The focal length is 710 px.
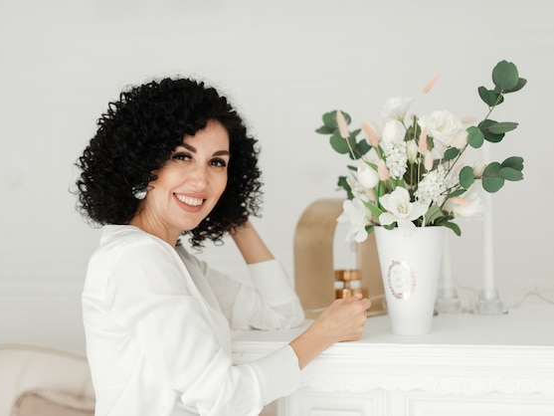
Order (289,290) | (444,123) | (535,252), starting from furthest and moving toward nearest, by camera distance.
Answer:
(535,252), (289,290), (444,123)

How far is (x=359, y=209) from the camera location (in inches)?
65.6

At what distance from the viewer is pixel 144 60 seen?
3521mm

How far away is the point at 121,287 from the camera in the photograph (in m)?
1.42

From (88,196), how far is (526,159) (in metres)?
2.08

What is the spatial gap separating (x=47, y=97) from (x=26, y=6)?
49 cm

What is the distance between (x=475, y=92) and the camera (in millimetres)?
3160

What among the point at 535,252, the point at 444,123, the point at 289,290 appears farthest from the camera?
the point at 535,252

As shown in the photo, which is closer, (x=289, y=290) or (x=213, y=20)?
(x=289, y=290)

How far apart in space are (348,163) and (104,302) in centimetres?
201

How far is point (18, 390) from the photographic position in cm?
211

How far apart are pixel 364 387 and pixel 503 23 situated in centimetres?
215

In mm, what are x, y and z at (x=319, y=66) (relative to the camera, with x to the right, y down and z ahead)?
(200, -664, 3335)

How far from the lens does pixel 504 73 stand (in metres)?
1.59

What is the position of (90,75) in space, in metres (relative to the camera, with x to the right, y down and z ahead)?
(-0.95, -0.67, 3.58)

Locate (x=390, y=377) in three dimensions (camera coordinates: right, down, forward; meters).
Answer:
(0.24, 0.36, 1.53)

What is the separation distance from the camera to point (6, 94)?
12.1ft

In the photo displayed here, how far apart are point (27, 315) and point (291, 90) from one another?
1.77 meters

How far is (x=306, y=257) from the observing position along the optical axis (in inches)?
79.9

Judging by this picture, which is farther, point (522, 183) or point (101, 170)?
point (522, 183)

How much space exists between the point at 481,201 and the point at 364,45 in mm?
1776

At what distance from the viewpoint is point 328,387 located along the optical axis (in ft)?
5.12

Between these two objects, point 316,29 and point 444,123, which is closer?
point 444,123
